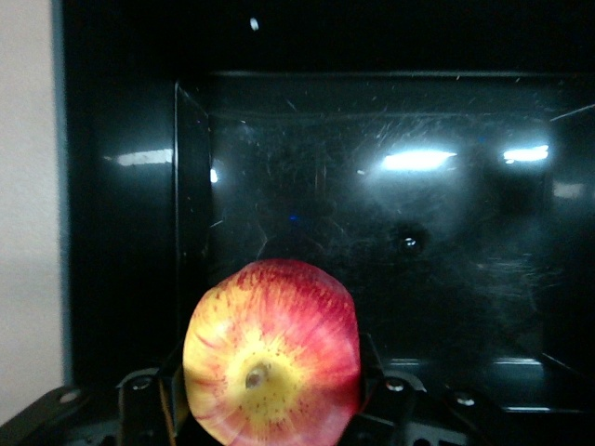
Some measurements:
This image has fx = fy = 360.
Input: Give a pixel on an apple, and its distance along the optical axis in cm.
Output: x=271, y=354, 11.9 cm
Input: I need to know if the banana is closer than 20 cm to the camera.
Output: The camera can't see the banana from here.
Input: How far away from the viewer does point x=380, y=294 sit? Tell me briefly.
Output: Depth: 22.9 cm.
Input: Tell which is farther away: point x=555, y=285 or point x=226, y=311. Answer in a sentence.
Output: Point x=555, y=285 is farther.
